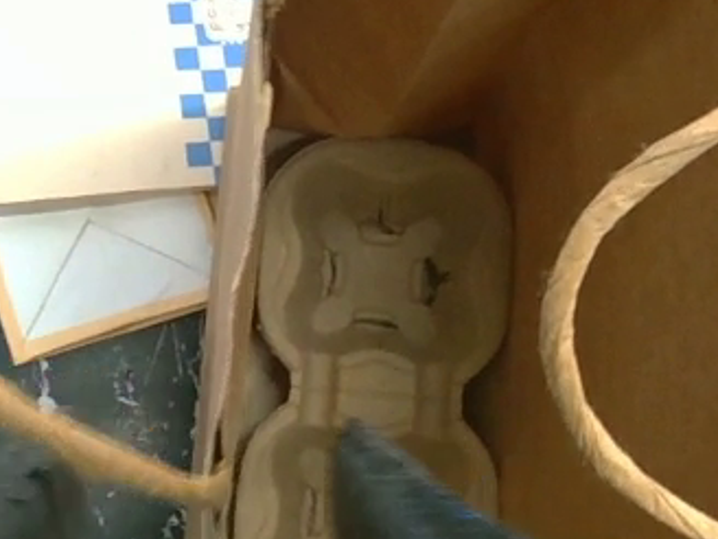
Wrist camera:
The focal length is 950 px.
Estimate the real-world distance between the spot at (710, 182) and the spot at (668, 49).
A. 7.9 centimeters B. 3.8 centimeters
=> B. 3.8 centimeters
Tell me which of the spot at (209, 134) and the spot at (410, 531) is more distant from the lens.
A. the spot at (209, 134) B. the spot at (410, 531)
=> A. the spot at (209, 134)
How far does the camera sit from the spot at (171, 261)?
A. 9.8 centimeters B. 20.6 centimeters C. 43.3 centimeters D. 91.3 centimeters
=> C. 43.3 centimeters
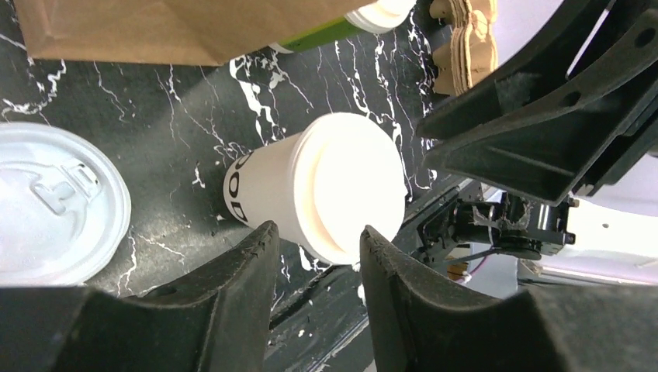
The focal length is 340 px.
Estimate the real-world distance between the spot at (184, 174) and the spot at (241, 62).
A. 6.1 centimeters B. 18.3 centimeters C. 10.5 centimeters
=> C. 10.5 centimeters
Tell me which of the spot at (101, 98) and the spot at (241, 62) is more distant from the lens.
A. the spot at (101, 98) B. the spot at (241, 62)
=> B. the spot at (241, 62)
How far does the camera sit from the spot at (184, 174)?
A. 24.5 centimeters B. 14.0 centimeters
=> A. 24.5 centimeters
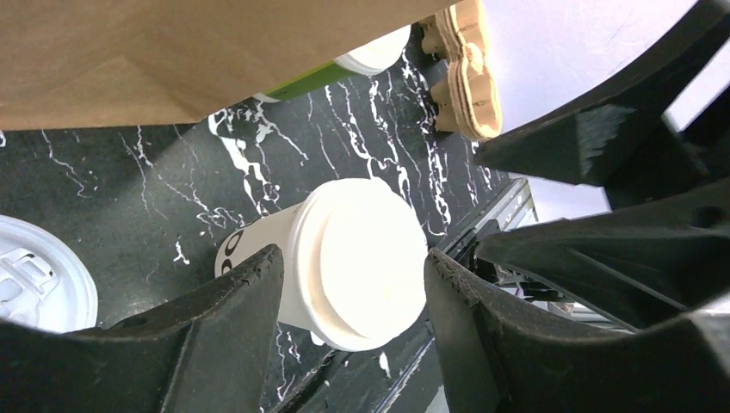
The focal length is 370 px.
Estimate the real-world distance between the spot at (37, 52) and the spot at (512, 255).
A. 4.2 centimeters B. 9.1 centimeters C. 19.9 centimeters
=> C. 19.9 centimeters
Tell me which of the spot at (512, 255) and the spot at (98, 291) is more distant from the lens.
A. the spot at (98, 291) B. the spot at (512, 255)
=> A. the spot at (98, 291)
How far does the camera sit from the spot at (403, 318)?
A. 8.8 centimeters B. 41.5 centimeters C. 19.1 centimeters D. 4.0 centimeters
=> C. 19.1 centimeters
